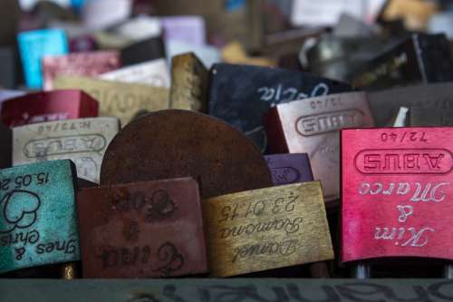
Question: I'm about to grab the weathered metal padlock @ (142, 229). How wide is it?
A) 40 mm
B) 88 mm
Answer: A) 40 mm

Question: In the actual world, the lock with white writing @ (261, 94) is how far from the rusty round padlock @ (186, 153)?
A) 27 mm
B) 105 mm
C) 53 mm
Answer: B) 105 mm

